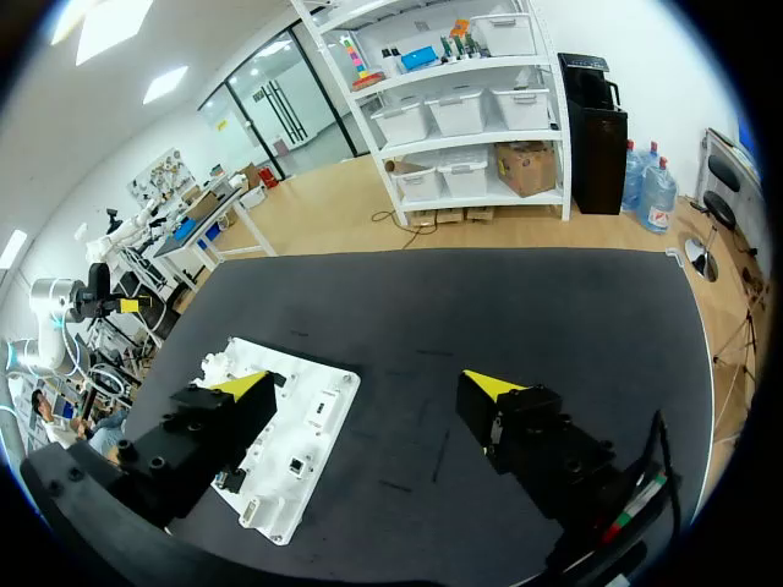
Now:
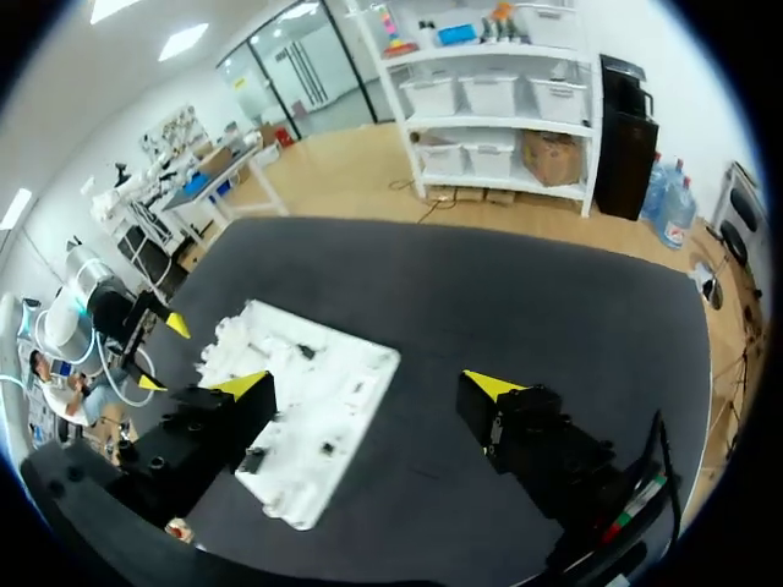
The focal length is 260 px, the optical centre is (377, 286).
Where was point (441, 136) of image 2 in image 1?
[415, 162]
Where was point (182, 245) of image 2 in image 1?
[176, 290]
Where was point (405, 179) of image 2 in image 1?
[386, 209]
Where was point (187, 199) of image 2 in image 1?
[178, 245]
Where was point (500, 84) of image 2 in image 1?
[466, 102]
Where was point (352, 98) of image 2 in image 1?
[331, 133]
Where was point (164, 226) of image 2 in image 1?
[157, 272]
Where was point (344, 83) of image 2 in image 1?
[322, 119]
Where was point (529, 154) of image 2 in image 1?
[502, 167]
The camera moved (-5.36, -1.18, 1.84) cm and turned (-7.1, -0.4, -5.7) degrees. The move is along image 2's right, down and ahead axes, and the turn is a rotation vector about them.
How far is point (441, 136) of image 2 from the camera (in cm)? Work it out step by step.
Match in image 1: (415, 162)
Lens distortion: too large to triangulate
Depth by eye ≈ 131.0 cm
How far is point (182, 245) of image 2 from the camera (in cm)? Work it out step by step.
Match in image 1: (176, 290)
Lens distortion: too large to triangulate
Depth by eye ≈ 242.6 cm
